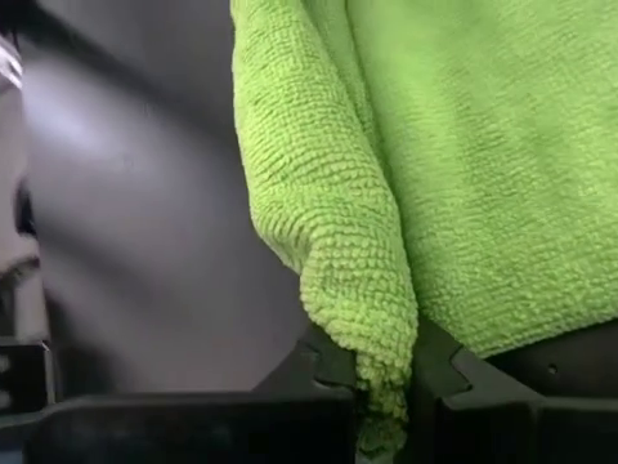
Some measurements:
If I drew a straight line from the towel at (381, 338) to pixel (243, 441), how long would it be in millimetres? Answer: roughly 43 millimetres
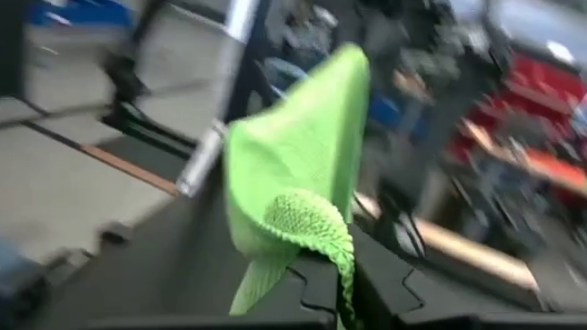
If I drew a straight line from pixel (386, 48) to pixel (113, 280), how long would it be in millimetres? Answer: roughly 404 millimetres
